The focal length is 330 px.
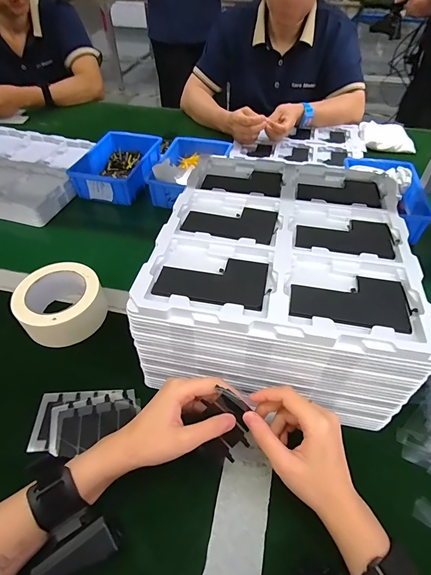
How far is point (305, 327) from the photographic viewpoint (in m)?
0.284

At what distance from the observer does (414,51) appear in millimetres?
1407

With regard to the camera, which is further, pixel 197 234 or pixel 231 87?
pixel 231 87

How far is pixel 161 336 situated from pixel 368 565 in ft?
0.808

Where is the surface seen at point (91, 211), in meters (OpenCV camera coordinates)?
(-0.259, -0.159, 0.692)

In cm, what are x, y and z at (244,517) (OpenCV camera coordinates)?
(2.7, 21.9, 31.6)

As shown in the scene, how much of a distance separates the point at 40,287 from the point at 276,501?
38.9 cm

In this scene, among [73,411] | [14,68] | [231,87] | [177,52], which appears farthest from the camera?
[177,52]

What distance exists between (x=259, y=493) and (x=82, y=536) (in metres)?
0.163

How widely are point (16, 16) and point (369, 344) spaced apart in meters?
1.349

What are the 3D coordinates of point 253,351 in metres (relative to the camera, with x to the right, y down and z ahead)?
(0.036, 0.060, 0.309)

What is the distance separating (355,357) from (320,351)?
0.096 ft

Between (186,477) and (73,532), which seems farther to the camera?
(186,477)

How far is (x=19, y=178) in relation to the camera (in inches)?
26.27

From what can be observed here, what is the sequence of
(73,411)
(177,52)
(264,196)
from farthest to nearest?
(177,52), (264,196), (73,411)

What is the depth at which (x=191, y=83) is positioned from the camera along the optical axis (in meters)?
0.944

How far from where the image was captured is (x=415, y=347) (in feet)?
0.889

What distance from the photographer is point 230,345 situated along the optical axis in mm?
312

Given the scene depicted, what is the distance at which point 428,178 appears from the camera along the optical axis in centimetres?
68.8

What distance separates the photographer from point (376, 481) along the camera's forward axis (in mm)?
338

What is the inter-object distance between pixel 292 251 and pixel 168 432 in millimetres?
214

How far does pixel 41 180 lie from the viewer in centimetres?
68.8

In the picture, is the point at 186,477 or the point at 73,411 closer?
the point at 186,477
